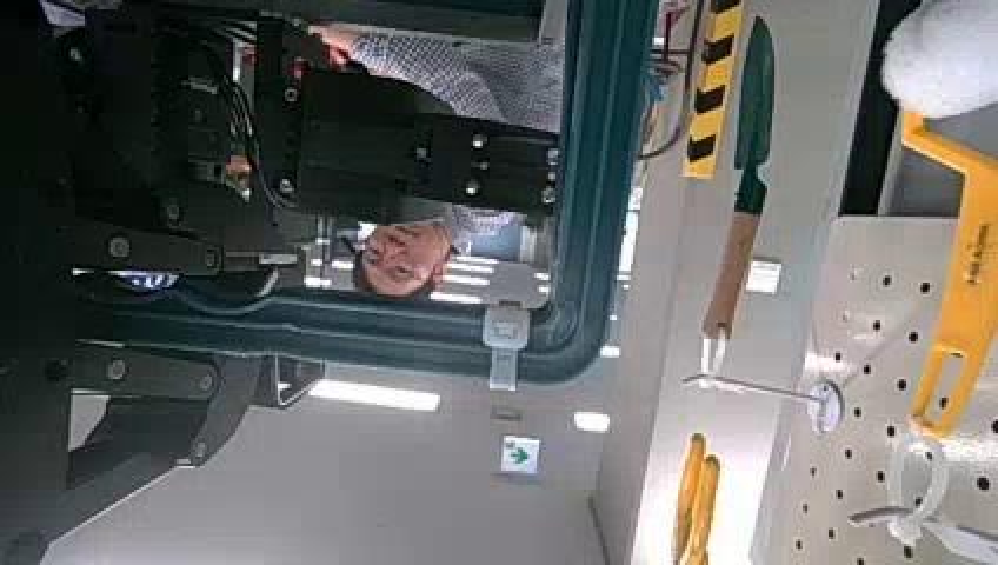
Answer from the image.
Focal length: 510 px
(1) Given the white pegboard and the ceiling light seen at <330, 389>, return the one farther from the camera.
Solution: ceiling light
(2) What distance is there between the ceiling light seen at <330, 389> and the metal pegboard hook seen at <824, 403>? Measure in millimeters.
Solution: 3723
